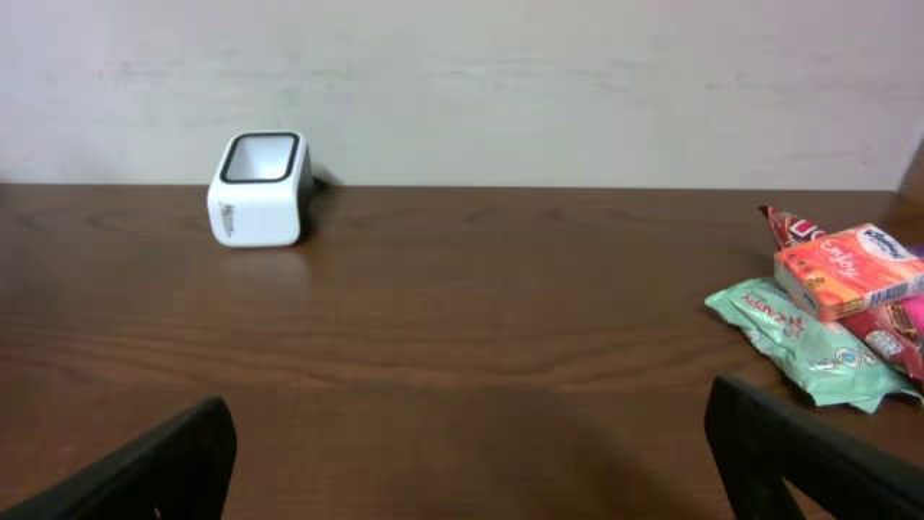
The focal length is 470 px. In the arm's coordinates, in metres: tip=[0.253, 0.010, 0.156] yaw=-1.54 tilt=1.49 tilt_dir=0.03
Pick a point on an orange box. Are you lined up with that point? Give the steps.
Orange box: at (830, 309)
Where the gripper would land if it went straight down: below the picture
Gap right in the picture: about 0.251 m
Gap up in the picture: about 0.192 m
Picture right, in the arm's axes = (cos(yaw), sin(yaw)) = (cos(-1.54), sin(-1.54)) = (0.031, -1.000)
Picture up, in the arm's axes = (-sin(yaw), cos(yaw)) = (1.000, 0.031)
Move = gap right * picture right + gap up * picture up = 0.251 * (0.031, -1.000) + 0.192 * (1.000, 0.031) = (0.200, -0.245) m
Target = tip + move = (0.253, 0.010) + (0.200, -0.245) = (0.453, -0.235) m
Distance to move = sqrt(0.200^2 + (-0.245)^2) = 0.316 m
Lined up (within 0.02 m)? 0.316 >= 0.02, so no
